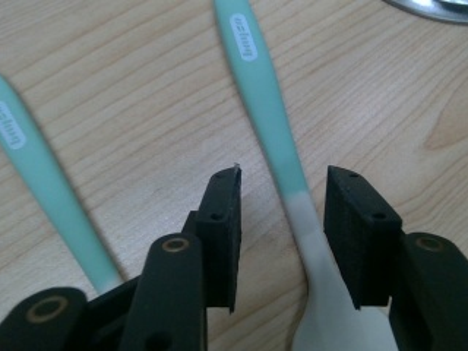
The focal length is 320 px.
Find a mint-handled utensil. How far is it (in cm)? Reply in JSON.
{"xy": [5, 113], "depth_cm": 12.8}
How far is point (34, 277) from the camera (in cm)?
12.0
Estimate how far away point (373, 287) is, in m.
0.076
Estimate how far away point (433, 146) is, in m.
0.133
